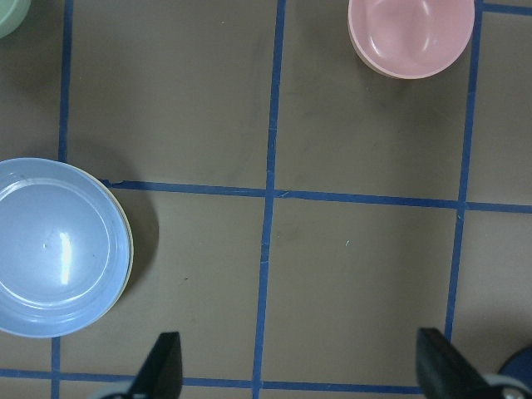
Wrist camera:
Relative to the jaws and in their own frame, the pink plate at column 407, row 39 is fifteen centimetres to the right, twenty-one centimetres up and thirty-two centimetres forward.
